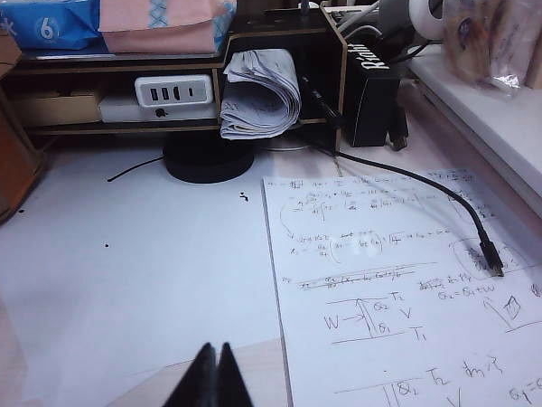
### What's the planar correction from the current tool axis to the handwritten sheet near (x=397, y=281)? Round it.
To line the gripper up with the handwritten sheet near (x=397, y=281) in its own frame, it should move 11 centimeters right and 13 centimeters down.

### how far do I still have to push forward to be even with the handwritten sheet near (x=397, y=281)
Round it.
For the fingertips to be even with the handwritten sheet near (x=397, y=281), the arm must advance 16 centimeters.

